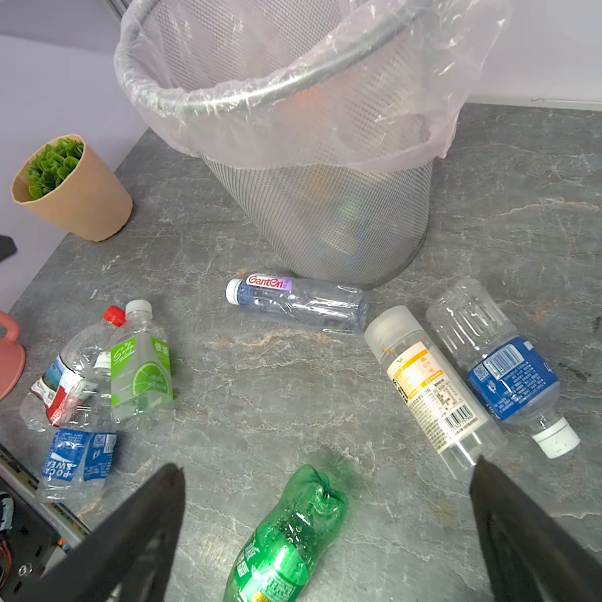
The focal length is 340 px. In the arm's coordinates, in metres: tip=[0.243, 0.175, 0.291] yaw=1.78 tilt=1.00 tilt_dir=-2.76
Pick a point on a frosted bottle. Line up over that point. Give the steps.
Frosted bottle: pixel (429, 385)
Where the gripper would land: (399, 487)
Offset right in the picture ≈ 0.040 m
Offset up in the picture ≈ 0.076 m
Picture right, in the arm's axes = (cos(yaw), sin(yaw)) = (cos(1.78), sin(1.78)) = (-0.208, 0.978)
Picture up, in the arm's axes = (-sin(yaw), cos(yaw)) = (-0.978, -0.208)
Move = offset right × picture right + offset up × picture up = 0.040 × (-0.208, 0.978) + 0.076 × (-0.978, -0.208) = (-0.083, 0.023) m
Goal = tip + move = (0.243, 0.175) + (-0.083, 0.023) = (0.160, 0.198) m
Length of the move = √((-0.083)² + 0.023²) = 0.086 m
Lined up already (within 0.02 m)? 0.086 ≥ 0.02, so no
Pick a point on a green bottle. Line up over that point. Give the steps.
Green bottle: pixel (288, 537)
Where the gripper would land: (399, 487)
Offset right in the picture ≈ -0.094 m
Offset up in the picture ≈ -0.035 m
Picture right, in the arm's axes = (cos(yaw), sin(yaw)) = (cos(1.78), sin(1.78)) = (-0.208, 0.978)
Picture up, in the arm's axes = (-sin(yaw), cos(yaw)) = (-0.978, -0.208)
Move = offset right × picture right + offset up × picture up = -0.094 × (-0.208, 0.978) + (-0.035) × (-0.978, -0.208) = (0.054, -0.085) m
Goal = tip + move = (0.243, 0.175) + (0.054, -0.085) = (0.297, 0.090) m
Length of the move = √(0.054² + (-0.085)²) = 0.101 m
Lined up already (within 0.02 m)? 0.101 ≥ 0.02, so no
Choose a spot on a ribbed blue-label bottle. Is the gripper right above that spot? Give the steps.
Ribbed blue-label bottle: pixel (503, 375)
Where the gripper would land: (399, 487)
Offset right in the picture ≈ 0.103 m
Offset up in the picture ≈ 0.079 m
Picture right, in the arm's axes = (cos(yaw), sin(yaw)) = (cos(1.78), sin(1.78)) = (-0.208, 0.978)
Picture up, in the arm's axes = (-sin(yaw), cos(yaw)) = (-0.978, -0.208)
Move = offset right × picture right + offset up × picture up = 0.103 × (-0.208, 0.978) + 0.079 × (-0.978, -0.208) = (-0.099, 0.084) m
Goal = tip + move = (0.243, 0.175) + (-0.099, 0.084) = (0.144, 0.259) m
Length of the move = √((-0.099)² + 0.084²) = 0.130 m
Lined up (within 0.02 m)? 0.130 ≥ 0.02, so no
